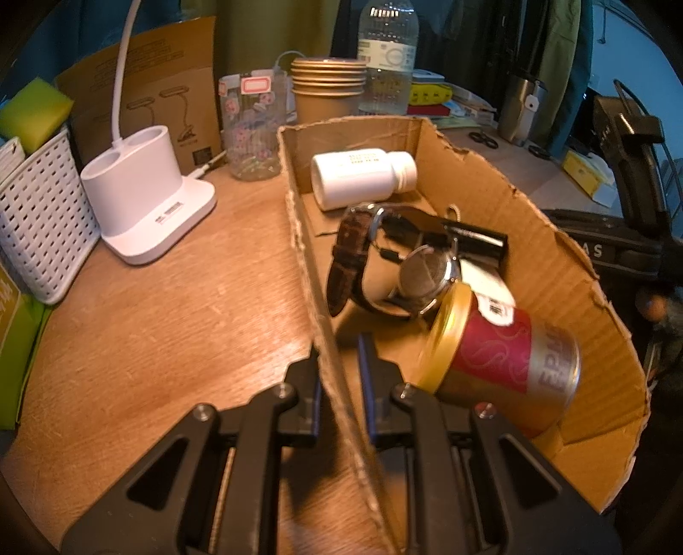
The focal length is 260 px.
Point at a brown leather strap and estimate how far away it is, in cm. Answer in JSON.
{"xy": [349, 253], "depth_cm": 10.7}
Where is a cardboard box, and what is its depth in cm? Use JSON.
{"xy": [551, 278], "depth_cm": 10.7}
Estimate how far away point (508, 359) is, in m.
0.072
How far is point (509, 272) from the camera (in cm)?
13.7
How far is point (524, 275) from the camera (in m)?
0.126
